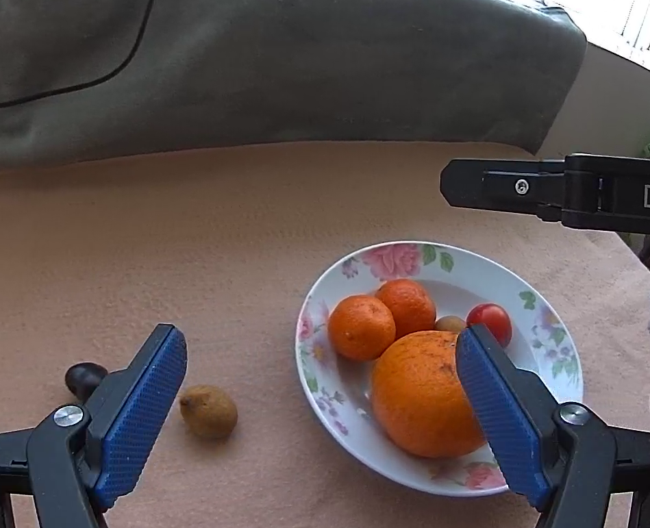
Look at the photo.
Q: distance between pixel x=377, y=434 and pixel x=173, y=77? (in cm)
28.0 centimetres
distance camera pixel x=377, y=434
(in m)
0.201 metres
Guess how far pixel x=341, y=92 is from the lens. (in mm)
361 millimetres
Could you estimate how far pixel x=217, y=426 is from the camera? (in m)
0.192 metres
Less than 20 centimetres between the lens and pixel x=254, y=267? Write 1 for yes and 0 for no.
0
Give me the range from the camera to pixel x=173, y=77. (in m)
0.282 metres
